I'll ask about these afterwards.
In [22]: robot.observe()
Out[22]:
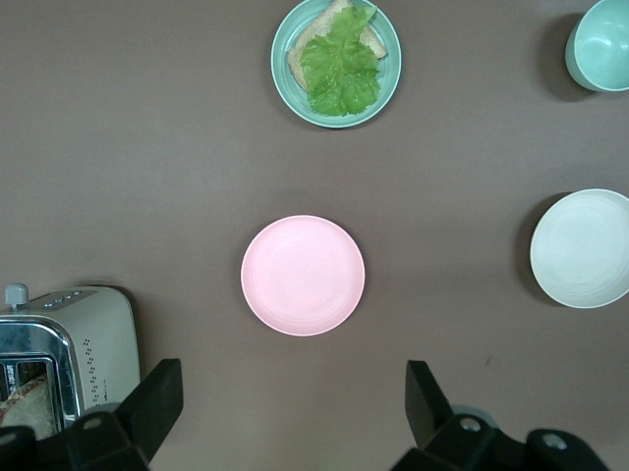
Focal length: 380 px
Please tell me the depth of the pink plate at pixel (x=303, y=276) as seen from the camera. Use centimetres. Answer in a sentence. The distance from the camera to the pink plate at pixel (x=303, y=276) comes out to 63.4 cm.
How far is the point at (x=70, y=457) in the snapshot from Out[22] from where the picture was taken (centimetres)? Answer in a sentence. The estimated depth of the point at (x=70, y=457) in the snapshot from Out[22] from the camera is 9.4 cm.
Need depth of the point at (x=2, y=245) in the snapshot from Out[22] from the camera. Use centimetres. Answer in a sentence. The estimated depth of the point at (x=2, y=245) in the snapshot from Out[22] from the camera is 62.1 cm.
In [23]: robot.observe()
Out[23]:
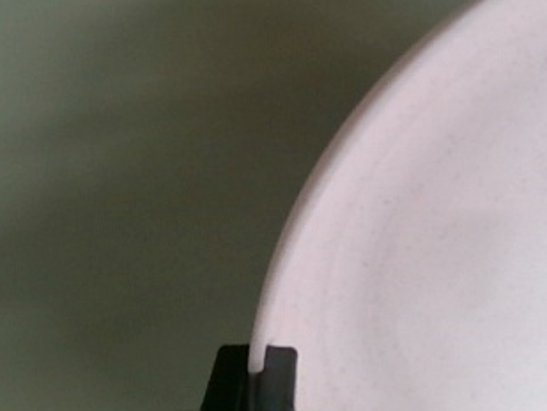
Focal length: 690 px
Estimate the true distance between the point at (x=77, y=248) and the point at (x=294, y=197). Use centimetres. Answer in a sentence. The actual distance between the point at (x=77, y=248) and the point at (x=294, y=197) is close to 8.3 cm.
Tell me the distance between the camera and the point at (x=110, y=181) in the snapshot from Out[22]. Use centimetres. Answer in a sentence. Seen from the camera, the point at (x=110, y=181) in the snapshot from Out[22] lies at a depth of 61.3 cm.
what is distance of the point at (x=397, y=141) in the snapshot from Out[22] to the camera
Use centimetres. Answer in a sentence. The estimated depth of the point at (x=397, y=141) in the snapshot from Out[22] from the camera is 61.4 cm.
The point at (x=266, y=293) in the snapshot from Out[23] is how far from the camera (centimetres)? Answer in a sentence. The depth at the point at (x=266, y=293) in the snapshot from Out[23] is 13.9 cm.
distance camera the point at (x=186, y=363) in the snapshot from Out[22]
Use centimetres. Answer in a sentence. From the lens, the point at (x=186, y=363) in the snapshot from Out[22] is about 65.1 cm away.
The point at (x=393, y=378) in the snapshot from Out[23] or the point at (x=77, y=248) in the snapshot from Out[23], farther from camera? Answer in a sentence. Ranking the point at (x=393, y=378) in the snapshot from Out[23] and the point at (x=77, y=248) in the snapshot from Out[23] by depth, the farther comes out as the point at (x=77, y=248) in the snapshot from Out[23].
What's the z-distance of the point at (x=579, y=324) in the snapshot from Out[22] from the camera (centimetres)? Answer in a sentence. The point at (x=579, y=324) in the snapshot from Out[22] is at a depth of 65.4 cm.
